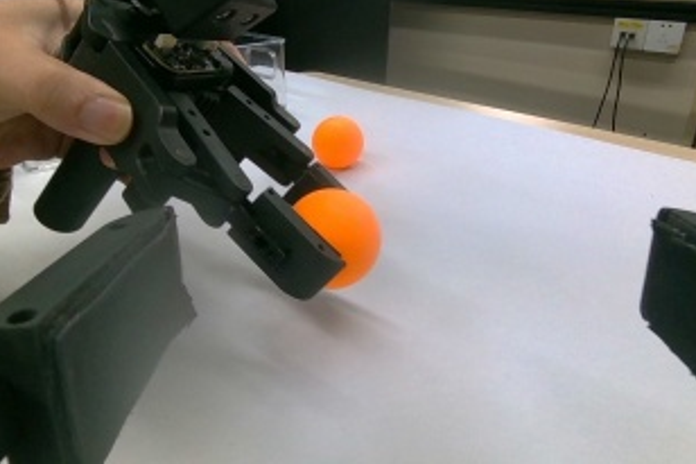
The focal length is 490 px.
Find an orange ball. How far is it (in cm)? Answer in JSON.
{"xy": [335, 209], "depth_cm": 18.8}
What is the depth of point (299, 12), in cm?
109.1
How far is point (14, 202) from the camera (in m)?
0.330
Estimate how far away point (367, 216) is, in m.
0.191
